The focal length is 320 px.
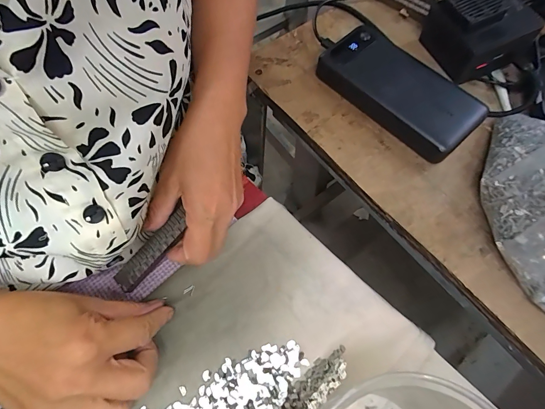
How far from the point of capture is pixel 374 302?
28.8 cm

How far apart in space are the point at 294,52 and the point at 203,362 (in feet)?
1.062

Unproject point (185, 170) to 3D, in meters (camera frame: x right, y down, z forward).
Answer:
(-0.065, -0.025, 0.232)

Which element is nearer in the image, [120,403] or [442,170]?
[120,403]

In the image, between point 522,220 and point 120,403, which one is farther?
point 522,220

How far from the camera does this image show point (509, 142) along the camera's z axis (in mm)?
284

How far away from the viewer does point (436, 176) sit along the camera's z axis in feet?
1.002

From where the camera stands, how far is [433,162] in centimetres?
30.7

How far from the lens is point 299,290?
28.0 cm

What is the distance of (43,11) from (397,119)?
10.75 inches

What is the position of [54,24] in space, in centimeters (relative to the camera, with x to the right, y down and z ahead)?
(-9.5, -7.8, 13.2)

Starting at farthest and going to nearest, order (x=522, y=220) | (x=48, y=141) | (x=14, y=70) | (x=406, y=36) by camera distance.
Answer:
(x=406, y=36) > (x=522, y=220) > (x=48, y=141) > (x=14, y=70)

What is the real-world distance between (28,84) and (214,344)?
0.708ft

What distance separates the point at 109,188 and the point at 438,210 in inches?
10.44

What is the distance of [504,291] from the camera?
26.6 cm

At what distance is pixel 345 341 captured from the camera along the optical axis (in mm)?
272

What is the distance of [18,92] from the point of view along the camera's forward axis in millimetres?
137

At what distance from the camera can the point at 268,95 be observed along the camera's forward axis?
1.098ft

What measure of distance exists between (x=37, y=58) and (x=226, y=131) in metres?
0.133

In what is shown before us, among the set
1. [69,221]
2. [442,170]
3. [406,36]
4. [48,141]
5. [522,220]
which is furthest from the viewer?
[406,36]

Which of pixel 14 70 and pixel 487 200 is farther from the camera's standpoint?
pixel 487 200

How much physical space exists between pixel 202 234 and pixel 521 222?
24.3cm

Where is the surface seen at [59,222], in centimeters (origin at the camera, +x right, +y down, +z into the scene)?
(-13.1, 1.1, 18.9)
